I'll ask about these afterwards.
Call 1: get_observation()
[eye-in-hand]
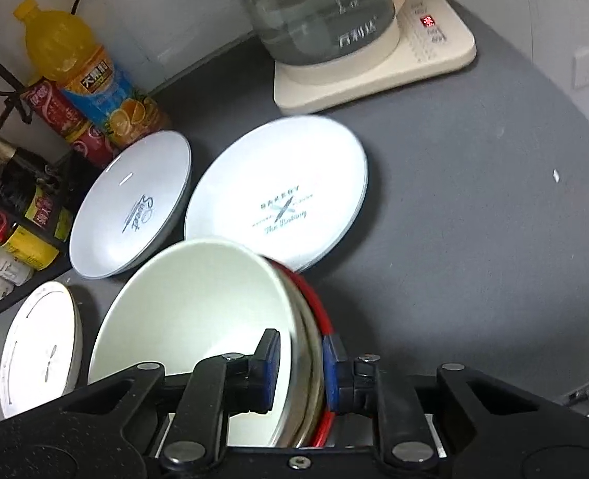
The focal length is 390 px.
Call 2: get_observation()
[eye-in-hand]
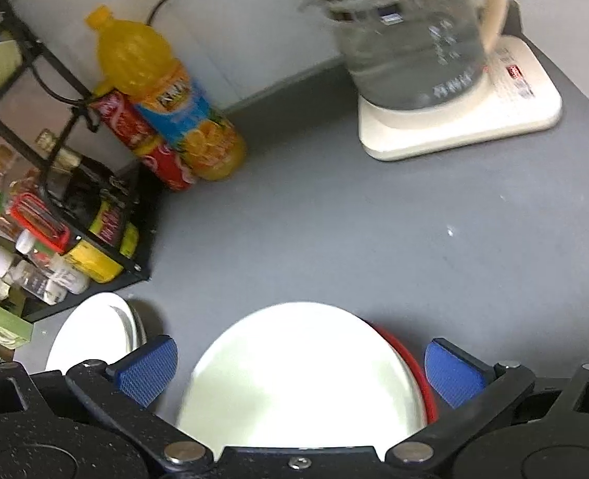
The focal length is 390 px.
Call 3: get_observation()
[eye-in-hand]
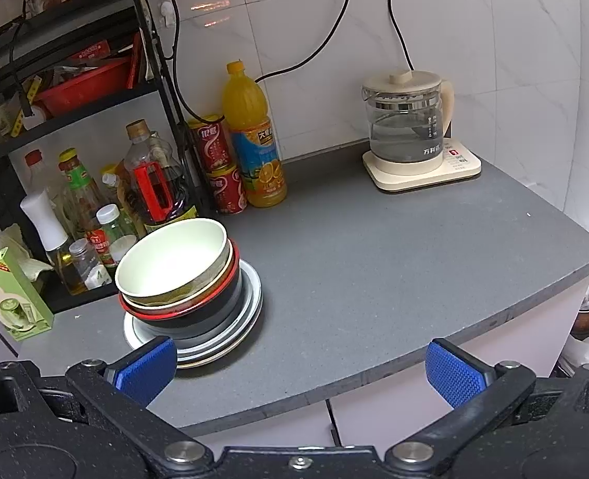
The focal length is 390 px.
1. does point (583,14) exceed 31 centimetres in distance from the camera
yes
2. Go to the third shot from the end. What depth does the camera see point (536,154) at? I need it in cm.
approx. 25.8 centimetres
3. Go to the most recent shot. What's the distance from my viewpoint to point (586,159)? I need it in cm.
approx. 94.4 centimetres
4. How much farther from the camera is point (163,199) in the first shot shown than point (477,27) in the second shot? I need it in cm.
12.1 centimetres
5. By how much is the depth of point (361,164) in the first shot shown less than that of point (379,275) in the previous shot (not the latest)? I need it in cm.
4.7 centimetres
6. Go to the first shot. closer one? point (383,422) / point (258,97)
point (383,422)
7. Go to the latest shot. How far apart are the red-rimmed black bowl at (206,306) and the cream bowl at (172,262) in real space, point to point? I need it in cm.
approx. 11.2 centimetres
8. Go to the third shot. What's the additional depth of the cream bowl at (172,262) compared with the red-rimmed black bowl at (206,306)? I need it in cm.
approx. 7.9 centimetres
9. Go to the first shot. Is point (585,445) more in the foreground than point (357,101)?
yes
